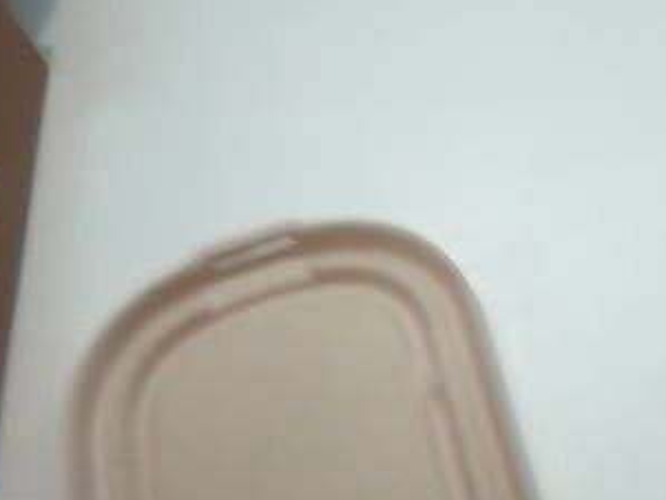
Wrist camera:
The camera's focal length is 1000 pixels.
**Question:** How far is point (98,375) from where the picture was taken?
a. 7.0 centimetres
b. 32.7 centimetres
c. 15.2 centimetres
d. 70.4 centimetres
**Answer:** b

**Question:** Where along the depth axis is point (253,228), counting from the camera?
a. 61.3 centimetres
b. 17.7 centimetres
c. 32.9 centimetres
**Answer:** c

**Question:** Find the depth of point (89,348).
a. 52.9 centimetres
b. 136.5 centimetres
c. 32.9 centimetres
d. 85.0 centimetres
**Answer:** c

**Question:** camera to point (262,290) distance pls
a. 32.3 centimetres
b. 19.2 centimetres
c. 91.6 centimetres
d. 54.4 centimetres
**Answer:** a

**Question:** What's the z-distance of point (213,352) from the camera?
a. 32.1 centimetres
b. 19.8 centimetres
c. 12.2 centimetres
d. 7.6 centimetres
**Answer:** a

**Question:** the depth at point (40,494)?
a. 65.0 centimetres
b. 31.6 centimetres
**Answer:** b

